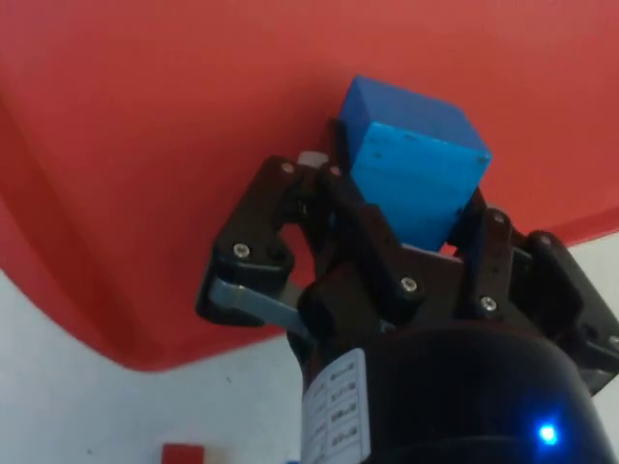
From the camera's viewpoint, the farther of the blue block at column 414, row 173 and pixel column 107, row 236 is pixel column 107, row 236.
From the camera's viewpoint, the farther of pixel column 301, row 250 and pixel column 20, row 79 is pixel column 301, row 250.
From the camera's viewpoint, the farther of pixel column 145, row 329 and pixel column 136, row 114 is pixel column 145, row 329.
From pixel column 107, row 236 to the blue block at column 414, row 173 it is 19.3 centimetres.
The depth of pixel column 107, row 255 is 33.6 centimetres.
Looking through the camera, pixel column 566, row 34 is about 29.9 centimetres away.
